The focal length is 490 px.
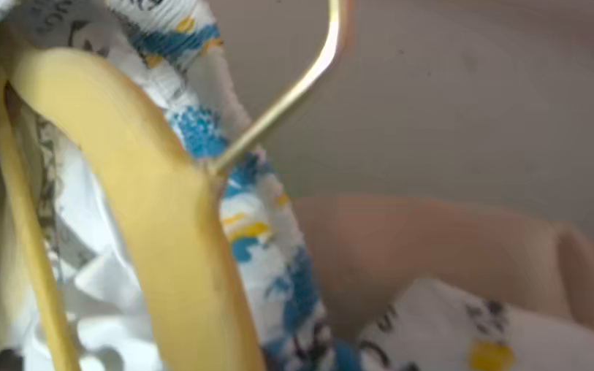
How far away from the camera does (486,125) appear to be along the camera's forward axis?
0.772ft

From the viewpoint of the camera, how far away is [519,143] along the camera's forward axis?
0.764 ft

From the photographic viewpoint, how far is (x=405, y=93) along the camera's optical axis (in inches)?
9.52

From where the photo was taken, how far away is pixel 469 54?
236 millimetres

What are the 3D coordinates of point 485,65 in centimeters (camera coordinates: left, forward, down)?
(-7.2, 23.5, -4.8)

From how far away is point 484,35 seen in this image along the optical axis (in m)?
0.23

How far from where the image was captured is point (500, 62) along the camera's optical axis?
0.23 m

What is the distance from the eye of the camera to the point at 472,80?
0.775 feet

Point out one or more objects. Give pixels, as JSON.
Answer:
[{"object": "hanger", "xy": [178, 206]}]

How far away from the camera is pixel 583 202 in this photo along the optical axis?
0.750ft
